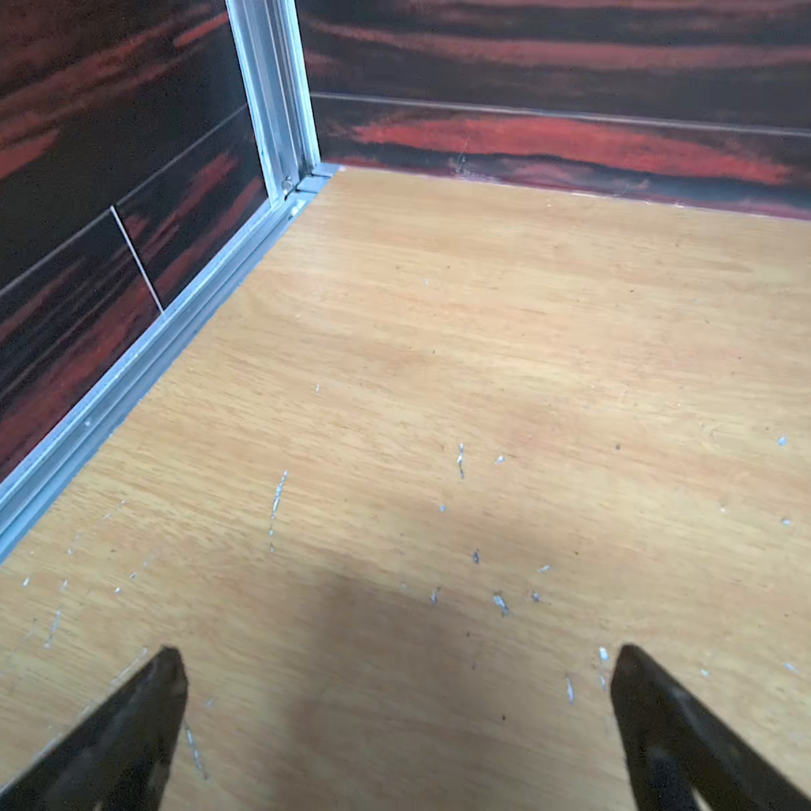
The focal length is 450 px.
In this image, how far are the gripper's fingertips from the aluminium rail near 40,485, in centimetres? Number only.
26.6
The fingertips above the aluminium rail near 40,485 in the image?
no
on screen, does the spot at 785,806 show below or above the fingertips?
below
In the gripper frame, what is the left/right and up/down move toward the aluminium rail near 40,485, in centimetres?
left: 20.1; down: 7.4
